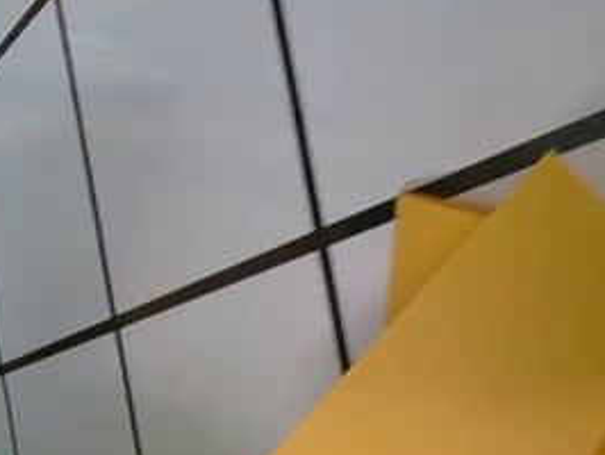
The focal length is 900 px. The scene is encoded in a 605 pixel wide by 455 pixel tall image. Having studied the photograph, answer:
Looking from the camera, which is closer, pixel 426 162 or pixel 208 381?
pixel 426 162

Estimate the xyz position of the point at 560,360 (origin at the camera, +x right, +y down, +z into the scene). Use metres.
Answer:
(0.039, 0.020, 0.132)

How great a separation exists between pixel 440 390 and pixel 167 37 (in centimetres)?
12.8

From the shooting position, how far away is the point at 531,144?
0.14 meters

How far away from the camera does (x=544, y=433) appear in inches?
5.22

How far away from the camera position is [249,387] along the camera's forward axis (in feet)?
0.69

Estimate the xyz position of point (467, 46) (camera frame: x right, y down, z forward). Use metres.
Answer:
(0.028, -0.030, 0.152)

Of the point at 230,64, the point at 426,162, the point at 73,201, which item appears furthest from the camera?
the point at 73,201

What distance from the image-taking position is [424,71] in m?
0.16

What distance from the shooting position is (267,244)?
20.1cm

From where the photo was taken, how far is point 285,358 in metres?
0.20

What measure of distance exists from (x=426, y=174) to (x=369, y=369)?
1.51 inches

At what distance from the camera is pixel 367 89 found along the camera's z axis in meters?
0.17

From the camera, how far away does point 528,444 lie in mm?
134

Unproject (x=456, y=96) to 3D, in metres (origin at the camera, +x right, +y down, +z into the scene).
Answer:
(0.026, -0.022, 0.155)

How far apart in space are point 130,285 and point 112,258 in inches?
0.49

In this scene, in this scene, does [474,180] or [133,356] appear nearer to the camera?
[474,180]

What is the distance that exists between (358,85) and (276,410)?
0.07 m

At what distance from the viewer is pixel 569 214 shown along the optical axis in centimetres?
13.3

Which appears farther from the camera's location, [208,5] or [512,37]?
[208,5]

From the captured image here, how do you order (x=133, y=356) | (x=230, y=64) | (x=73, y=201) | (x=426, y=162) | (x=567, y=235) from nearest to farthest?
(x=567, y=235)
(x=426, y=162)
(x=230, y=64)
(x=133, y=356)
(x=73, y=201)

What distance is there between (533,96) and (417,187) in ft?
0.10

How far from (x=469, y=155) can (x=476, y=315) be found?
29 millimetres
